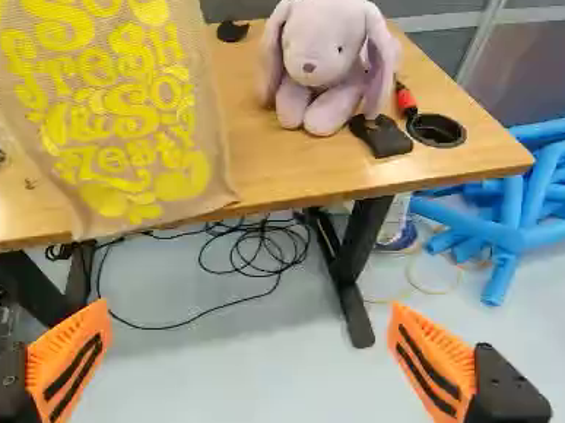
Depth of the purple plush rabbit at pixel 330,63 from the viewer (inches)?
about 19.5 inches
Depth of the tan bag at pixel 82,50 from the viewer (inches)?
about 11.6 inches
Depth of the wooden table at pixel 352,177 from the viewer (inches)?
about 20.3 inches
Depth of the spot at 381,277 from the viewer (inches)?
about 48.8 inches
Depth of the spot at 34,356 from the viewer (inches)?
about 4.8 inches
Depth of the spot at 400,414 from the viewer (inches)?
about 36.9 inches
